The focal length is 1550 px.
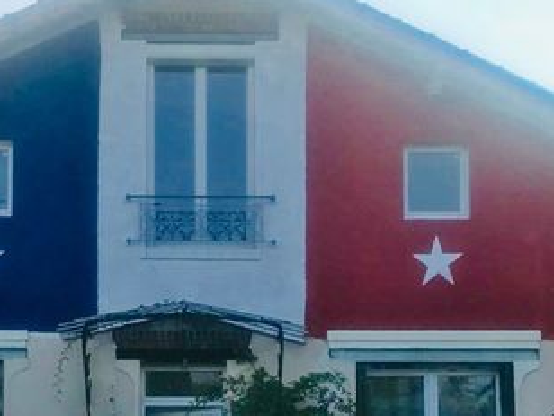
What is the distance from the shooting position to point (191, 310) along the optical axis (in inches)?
548

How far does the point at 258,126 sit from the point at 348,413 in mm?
2830

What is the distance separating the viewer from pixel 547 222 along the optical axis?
48.4 feet

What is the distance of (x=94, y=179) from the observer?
14.6 metres

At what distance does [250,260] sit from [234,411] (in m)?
1.44

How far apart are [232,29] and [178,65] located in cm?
64

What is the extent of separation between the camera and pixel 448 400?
48.2ft

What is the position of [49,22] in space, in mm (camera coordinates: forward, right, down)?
(14559, -2137, -1741)

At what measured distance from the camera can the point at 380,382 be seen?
48.2 ft

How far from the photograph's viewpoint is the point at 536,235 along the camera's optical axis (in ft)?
48.3

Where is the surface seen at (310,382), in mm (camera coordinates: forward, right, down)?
(14164, 304, 1593)

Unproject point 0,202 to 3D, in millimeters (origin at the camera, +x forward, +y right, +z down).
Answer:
(14599, -2607, -51)

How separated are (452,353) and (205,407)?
236cm

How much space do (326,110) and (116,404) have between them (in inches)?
135

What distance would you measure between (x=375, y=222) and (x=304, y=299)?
993 millimetres

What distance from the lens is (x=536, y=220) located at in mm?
14754

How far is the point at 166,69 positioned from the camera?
1504 centimetres

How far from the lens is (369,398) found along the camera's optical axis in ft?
48.1
